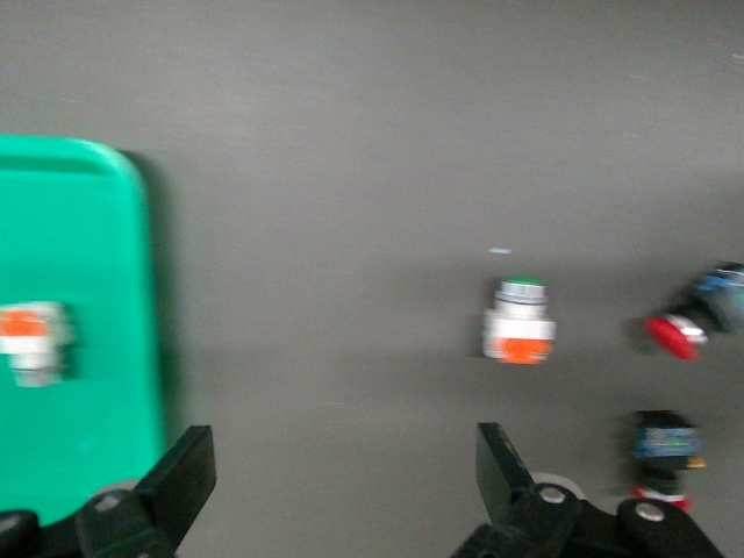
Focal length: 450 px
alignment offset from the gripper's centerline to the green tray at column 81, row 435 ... left 247 mm, down 90 mm
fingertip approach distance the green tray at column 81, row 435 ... 218 mm
